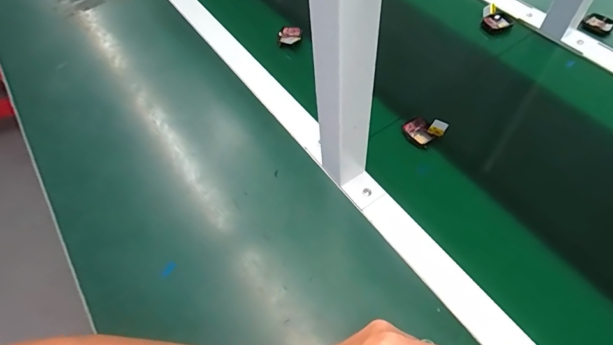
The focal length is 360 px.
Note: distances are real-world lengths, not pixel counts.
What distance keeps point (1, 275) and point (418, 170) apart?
1.367 metres

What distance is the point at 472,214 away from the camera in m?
0.471

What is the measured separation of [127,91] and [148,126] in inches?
3.35

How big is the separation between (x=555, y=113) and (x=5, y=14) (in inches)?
43.78

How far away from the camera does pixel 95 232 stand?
0.442m

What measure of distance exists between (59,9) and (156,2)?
195 mm

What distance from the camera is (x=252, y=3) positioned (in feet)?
2.429

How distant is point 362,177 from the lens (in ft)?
1.474

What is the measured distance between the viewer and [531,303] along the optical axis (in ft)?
1.380

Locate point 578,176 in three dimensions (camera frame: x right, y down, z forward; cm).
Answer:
(59.7, 0.7, 76.4)

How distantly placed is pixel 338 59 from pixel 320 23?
29 millimetres

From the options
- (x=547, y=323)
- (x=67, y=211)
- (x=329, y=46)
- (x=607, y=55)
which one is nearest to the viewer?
(x=329, y=46)

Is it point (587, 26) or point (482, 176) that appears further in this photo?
point (482, 176)

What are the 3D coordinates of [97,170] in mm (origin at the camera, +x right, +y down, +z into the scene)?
(-267, -3, 485)

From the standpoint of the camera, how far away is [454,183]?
0.478 m

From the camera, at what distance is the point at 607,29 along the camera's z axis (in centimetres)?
55.4

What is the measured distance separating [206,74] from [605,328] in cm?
62.2

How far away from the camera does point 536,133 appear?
78.4 centimetres

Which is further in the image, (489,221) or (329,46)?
(489,221)

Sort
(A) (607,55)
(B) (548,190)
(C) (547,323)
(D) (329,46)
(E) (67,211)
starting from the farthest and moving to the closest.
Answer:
(B) (548,190)
(A) (607,55)
(E) (67,211)
(C) (547,323)
(D) (329,46)

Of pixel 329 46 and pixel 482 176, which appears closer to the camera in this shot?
pixel 329 46

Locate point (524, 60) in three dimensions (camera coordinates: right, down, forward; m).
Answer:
(0.358, -0.184, 0.578)

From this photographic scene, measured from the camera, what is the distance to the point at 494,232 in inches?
18.07
